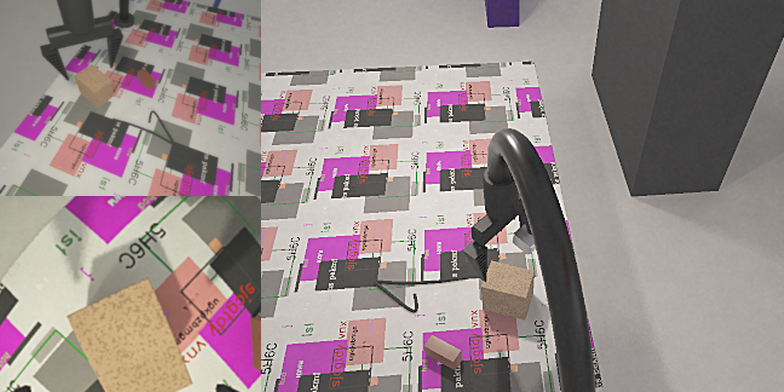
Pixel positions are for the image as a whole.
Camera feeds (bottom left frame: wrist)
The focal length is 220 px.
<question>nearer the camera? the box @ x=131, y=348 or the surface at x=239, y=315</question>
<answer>the box @ x=131, y=348</answer>
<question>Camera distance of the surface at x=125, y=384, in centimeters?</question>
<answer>14.7 cm</answer>
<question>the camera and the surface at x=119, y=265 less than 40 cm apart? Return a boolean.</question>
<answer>true</answer>
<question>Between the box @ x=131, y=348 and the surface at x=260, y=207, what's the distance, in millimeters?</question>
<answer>246 mm</answer>
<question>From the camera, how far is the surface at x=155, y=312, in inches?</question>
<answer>5.8 in</answer>
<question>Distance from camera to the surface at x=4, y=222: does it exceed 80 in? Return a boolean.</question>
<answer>false</answer>
